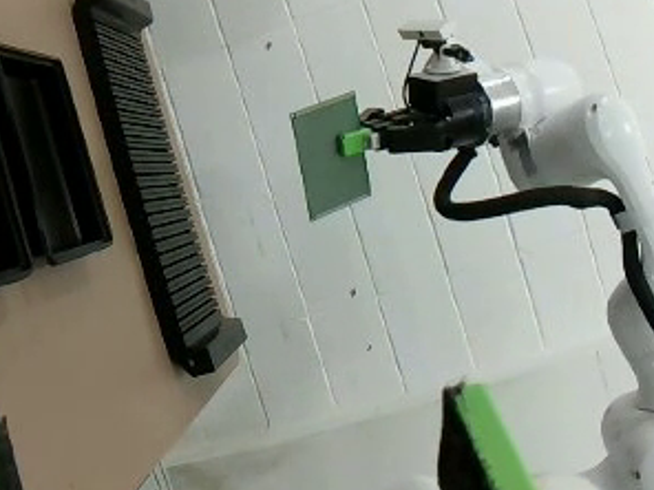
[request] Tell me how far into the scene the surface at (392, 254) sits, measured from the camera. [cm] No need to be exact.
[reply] The camera is 207 centimeters from the surface at (392, 254).
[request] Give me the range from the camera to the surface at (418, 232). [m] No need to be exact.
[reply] 2.06 meters, roughly.
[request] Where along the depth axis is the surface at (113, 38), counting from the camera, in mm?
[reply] 927 millimeters, roughly.
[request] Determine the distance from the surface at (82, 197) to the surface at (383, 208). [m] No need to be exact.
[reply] The distance is about 1.40 meters.
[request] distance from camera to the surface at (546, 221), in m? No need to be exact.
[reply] It's roughly 2.01 meters from the lens.
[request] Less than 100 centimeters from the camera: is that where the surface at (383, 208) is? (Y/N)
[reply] N
